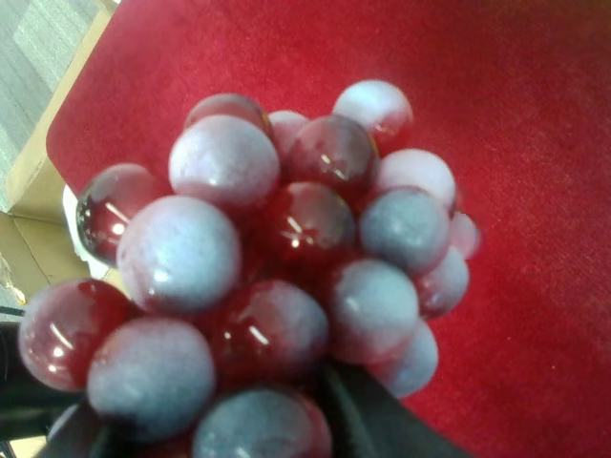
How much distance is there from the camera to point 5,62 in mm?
1534

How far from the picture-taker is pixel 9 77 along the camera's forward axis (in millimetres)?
1522

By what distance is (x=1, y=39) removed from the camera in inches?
61.13
